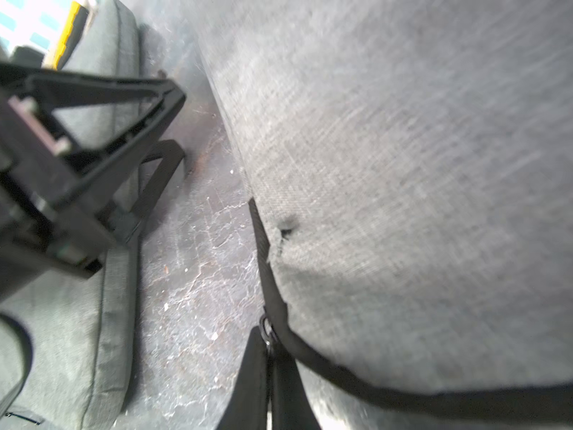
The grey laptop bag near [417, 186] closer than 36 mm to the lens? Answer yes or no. no
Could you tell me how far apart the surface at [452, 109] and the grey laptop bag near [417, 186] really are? 20 mm
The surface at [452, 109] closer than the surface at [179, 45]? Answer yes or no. yes
